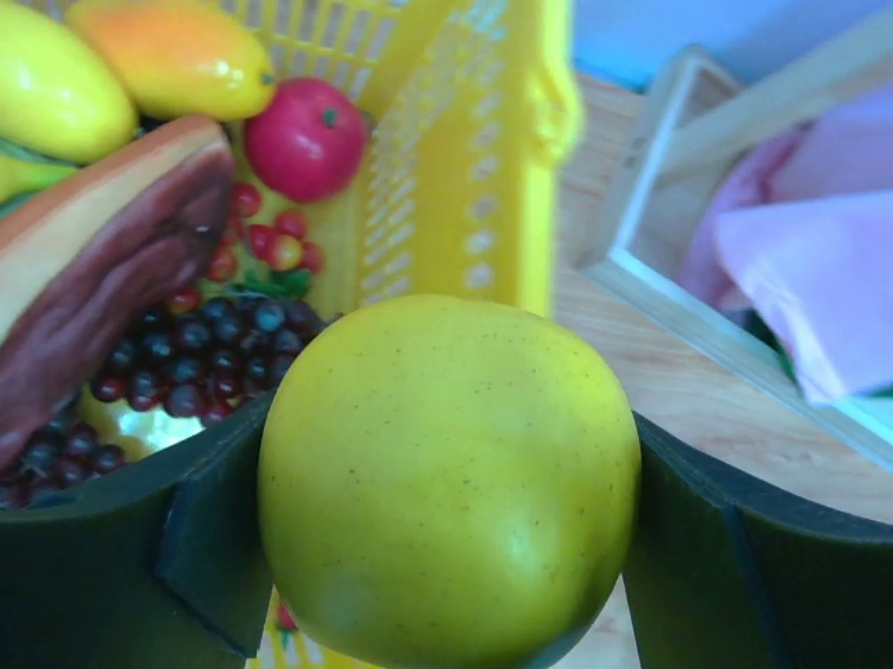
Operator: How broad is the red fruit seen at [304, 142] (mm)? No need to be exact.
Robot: That'd be about 65 mm.
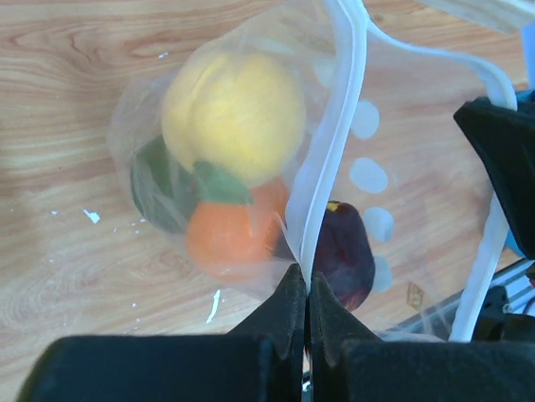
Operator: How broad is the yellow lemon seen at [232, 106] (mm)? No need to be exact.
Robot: That'd be about 75 mm.
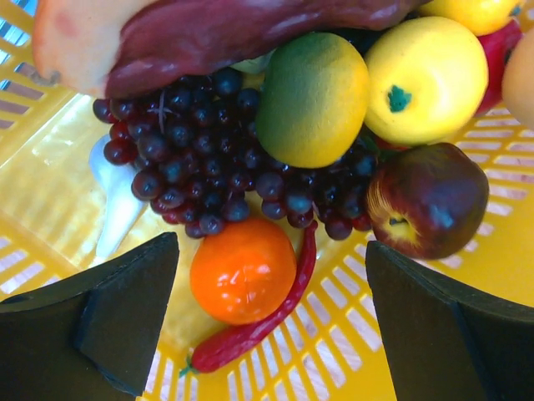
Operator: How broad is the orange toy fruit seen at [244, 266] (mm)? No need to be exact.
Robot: That'd be about 81 mm.
